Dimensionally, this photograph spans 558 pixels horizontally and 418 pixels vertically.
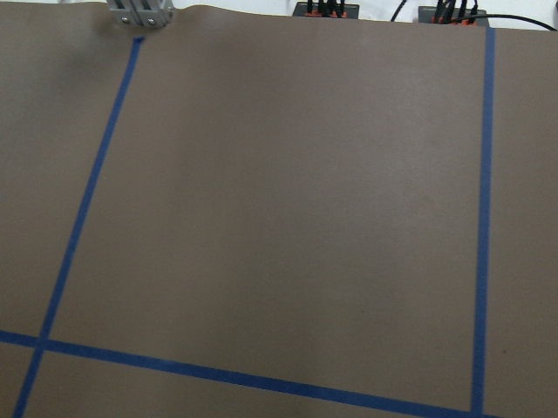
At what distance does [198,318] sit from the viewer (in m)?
0.375

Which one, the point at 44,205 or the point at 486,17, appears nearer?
the point at 44,205

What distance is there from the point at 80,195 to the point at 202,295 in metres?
0.173

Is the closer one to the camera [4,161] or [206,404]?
[206,404]

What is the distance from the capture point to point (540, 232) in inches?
14.75

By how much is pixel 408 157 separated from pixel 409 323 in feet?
0.536

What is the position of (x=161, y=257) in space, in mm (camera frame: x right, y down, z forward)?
(-116, 49, 396)

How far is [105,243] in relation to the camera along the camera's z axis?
40.5 cm

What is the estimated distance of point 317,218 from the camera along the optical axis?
396 millimetres

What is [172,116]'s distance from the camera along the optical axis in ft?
1.462

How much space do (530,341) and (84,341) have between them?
0.401 metres

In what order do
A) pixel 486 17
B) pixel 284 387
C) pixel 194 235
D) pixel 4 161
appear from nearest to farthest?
pixel 284 387 < pixel 194 235 < pixel 4 161 < pixel 486 17

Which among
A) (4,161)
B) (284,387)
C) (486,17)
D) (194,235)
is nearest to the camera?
(284,387)

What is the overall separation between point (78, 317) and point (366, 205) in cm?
29.7

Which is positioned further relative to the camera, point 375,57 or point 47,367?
point 375,57

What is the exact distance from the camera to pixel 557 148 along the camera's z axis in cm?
39.9

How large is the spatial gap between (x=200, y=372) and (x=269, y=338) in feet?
0.226

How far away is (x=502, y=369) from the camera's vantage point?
1.119ft

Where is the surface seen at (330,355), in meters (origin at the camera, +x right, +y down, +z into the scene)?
(0.045, 0.131, 0.356)

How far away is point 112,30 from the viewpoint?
0.490 m

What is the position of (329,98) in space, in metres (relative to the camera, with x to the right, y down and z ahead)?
(0.054, -0.118, 0.437)

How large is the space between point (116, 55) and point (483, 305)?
1.567ft

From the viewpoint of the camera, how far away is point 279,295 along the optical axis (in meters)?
0.375
